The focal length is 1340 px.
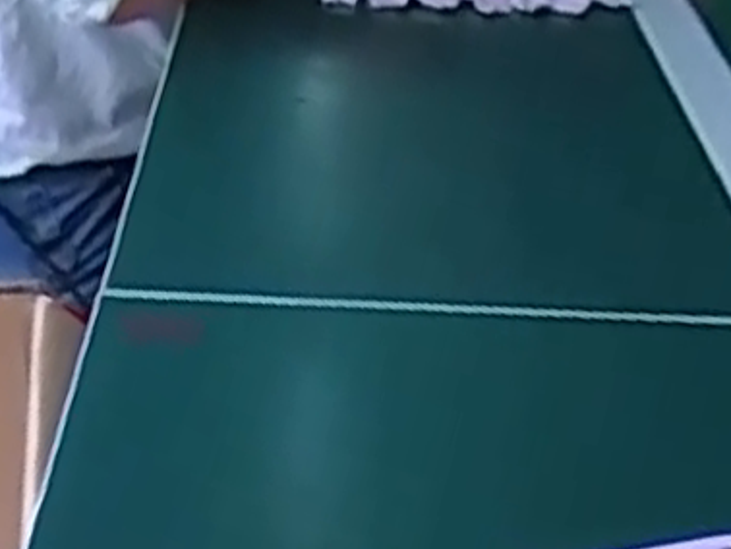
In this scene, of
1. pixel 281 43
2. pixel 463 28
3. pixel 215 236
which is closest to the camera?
pixel 463 28

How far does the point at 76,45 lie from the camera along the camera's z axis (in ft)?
3.42

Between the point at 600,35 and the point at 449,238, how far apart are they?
24.8 cm

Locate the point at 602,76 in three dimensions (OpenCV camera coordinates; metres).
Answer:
(0.154, -0.128, 0.912)

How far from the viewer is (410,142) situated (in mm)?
1058

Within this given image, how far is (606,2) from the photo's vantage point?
38.28 inches

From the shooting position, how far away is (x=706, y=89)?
0.95 m

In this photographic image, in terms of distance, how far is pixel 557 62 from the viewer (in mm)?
928

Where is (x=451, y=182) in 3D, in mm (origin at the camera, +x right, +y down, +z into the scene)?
(67, -71, 1074)

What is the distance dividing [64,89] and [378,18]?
0.27 m

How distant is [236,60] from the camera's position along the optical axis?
1101 mm

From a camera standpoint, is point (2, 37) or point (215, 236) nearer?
point (2, 37)

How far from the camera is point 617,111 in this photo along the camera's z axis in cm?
92.1

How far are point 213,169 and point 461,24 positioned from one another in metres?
0.30

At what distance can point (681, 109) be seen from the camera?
0.92 m

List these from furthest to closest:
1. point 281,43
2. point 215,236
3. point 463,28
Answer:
point 215,236 → point 281,43 → point 463,28

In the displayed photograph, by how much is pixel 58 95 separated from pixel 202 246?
207 mm

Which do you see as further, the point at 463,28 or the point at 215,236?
the point at 215,236

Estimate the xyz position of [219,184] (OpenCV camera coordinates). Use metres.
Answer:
(-0.127, -0.077, 1.174)

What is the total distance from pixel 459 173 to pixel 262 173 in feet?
0.59

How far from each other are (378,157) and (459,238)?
95mm

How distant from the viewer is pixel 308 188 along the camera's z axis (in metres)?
1.13
